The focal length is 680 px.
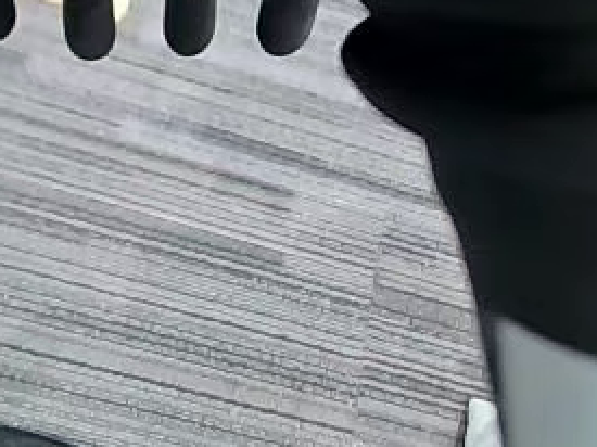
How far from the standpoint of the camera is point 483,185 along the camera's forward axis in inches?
2.68

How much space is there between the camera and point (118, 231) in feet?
1.760

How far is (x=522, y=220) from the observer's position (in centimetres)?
6.8

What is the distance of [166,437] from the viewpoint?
0.536 metres

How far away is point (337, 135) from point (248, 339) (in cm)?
19.2

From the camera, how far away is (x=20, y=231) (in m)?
0.512

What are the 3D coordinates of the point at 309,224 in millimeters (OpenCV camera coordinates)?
(8, 0, 588)

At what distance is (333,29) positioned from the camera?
2.019 feet

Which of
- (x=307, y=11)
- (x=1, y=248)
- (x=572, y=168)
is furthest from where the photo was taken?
(x=1, y=248)

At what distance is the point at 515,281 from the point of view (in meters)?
0.073

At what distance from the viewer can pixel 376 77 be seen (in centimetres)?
7.2

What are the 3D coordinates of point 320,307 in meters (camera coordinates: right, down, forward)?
(0.016, 0.068, 0.583)

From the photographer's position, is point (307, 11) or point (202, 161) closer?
point (307, 11)

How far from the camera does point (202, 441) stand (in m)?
0.544

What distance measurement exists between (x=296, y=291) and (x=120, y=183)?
0.171 m

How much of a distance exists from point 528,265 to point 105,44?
5.93 inches

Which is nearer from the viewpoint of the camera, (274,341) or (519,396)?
(519,396)

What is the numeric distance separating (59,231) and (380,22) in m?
0.493

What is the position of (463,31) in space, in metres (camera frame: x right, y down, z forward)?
(0.014, -0.017, 0.063)

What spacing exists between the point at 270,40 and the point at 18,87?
0.402 metres

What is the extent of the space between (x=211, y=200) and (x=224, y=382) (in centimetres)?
14.6

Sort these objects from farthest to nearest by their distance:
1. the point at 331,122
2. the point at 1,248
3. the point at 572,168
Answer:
the point at 331,122, the point at 1,248, the point at 572,168
